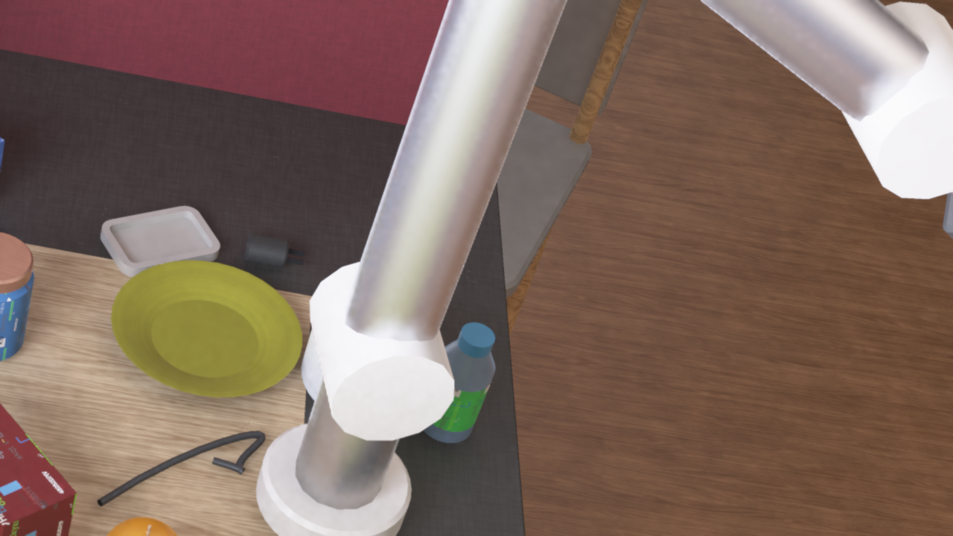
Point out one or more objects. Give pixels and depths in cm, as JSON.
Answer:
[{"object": "tray", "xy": [158, 239], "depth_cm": 180.6}, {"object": "plate", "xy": [206, 328], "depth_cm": 173.6}]

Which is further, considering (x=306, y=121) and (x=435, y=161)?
(x=306, y=121)

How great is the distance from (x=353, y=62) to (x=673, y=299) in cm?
157.1

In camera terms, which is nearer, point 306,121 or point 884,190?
point 306,121

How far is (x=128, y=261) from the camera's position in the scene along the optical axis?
1.76 metres

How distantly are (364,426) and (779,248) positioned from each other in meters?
2.27

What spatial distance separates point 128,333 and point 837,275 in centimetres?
218.2

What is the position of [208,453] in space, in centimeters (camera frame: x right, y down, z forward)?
(-22.5, 15.6, 163.4)

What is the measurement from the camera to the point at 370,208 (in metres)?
1.93

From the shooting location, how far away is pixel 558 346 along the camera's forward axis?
129.30 inches

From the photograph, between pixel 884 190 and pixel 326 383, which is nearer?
pixel 326 383

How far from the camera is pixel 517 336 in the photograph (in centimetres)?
327.5

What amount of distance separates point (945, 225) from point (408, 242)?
1.393 ft

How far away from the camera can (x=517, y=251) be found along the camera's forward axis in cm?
270.7

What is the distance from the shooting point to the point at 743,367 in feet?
11.07

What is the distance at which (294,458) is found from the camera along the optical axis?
160.8 cm

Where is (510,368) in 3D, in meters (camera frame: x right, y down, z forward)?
(0.032, 0.093, 1.811)

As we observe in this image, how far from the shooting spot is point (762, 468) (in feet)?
10.49
